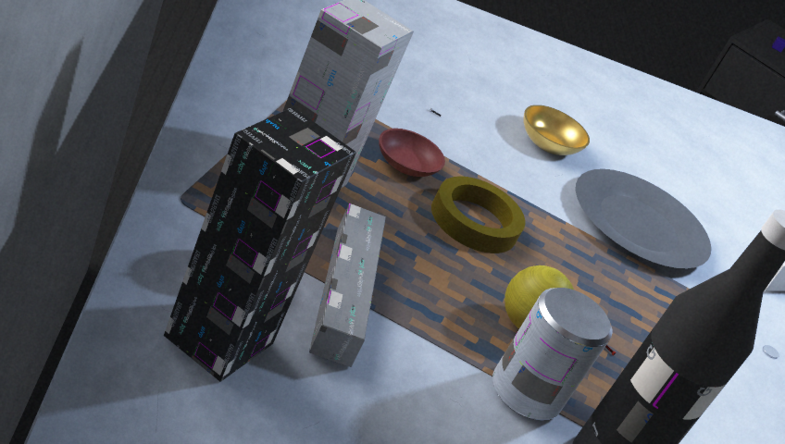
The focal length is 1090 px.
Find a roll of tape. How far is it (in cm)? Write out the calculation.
Location: (471, 228)
Edge pixels: (436, 194), (519, 235)
Span in pixels = √((519 − 436)² + (235 − 194)²) = 93 px
Physical span ≈ 10.3 cm
Distance = focal length × physical span ÷ span in pixels = 1090 × 10.3 ÷ 93 = 120.7 cm
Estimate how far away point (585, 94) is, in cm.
163.1
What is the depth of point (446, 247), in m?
1.187
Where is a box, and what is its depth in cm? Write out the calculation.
Location: (348, 70)
Edge pixels: (298, 70), (379, 106)
Span in pixels = √((379 − 298)² + (106 − 70)²) = 89 px
Physical span ≈ 9.3 cm
Distance = focal length × physical span ÷ span in pixels = 1090 × 9.3 ÷ 89 = 113.9 cm
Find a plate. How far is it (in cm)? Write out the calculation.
Location: (643, 218)
Edge pixels: (578, 177), (707, 259)
Span in pixels = √((707 − 578)² + (259 − 177)²) = 153 px
Physical span ≈ 18.9 cm
Distance = focal length × physical span ÷ span in pixels = 1090 × 18.9 ÷ 153 = 134.6 cm
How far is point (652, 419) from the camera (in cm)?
93.0
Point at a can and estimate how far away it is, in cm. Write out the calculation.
Location: (552, 353)
Edge pixels: (513, 410), (588, 297)
Span in pixels = √((588 − 513)² + (410 − 297)²) = 136 px
Physical span ≈ 12.7 cm
Distance = focal length × physical span ÷ span in pixels = 1090 × 12.7 ÷ 136 = 101.8 cm
